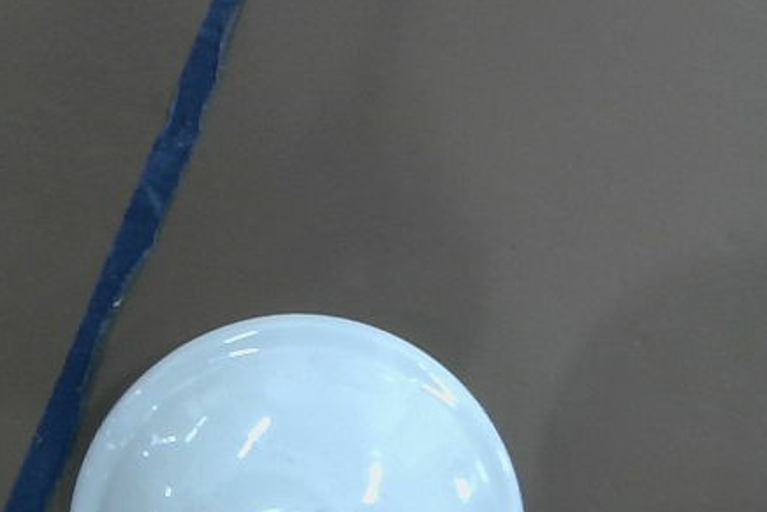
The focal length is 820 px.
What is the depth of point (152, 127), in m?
0.20
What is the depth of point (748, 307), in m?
0.21
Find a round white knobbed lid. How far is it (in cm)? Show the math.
Position in the image: (296, 497)
Opposite edges: (76, 490), (518, 490)
Apparent size = 518 − 76 = 442 px
Physical size ≈ 10.1 cm
Distance = focal length × physical size ÷ apparent size = 820 × 10.1 ÷ 442 = 18.7 cm
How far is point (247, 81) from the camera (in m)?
0.20
